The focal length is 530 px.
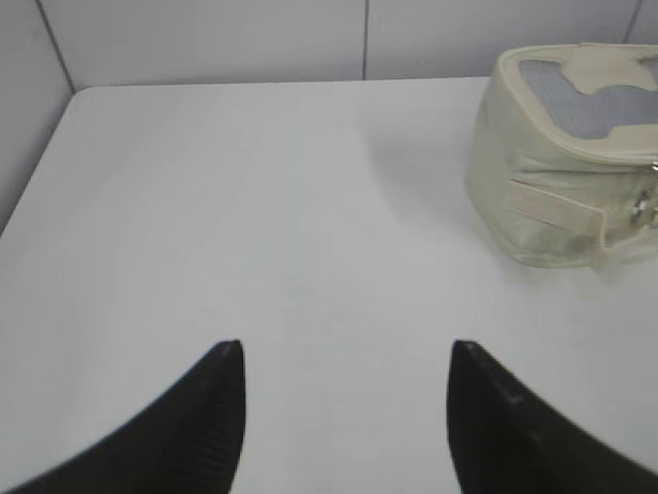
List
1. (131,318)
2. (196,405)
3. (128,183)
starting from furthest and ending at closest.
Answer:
1. (128,183)
2. (131,318)
3. (196,405)

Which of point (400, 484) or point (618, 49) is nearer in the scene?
point (400, 484)

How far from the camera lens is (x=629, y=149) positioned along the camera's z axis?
0.350m

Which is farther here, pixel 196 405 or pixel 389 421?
pixel 389 421

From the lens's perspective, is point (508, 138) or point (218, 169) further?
point (218, 169)

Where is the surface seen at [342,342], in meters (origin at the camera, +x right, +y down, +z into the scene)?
(0.010, 0.072, 0.401)

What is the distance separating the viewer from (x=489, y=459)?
9.3 centimetres

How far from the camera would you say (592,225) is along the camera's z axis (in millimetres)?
392

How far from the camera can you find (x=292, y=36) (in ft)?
2.199

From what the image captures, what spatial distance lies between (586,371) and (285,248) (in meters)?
0.257

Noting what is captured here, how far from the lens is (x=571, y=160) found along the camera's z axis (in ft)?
1.198

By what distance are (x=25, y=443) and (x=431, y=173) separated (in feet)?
1.368

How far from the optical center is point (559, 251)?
441 mm

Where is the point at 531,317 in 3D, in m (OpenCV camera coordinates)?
(0.158, 0.055, 0.414)

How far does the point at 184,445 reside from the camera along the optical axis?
0.265 ft

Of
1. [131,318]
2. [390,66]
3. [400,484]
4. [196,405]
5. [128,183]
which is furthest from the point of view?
[390,66]

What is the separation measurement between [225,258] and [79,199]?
0.177 meters

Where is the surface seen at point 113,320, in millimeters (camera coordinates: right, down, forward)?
(-170, 58, 421)

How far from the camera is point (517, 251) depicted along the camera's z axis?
455 mm

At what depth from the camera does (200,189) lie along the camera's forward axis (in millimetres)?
535

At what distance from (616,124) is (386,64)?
0.407 metres

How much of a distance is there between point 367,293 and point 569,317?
0.159m

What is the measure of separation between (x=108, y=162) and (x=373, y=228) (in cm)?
30.0
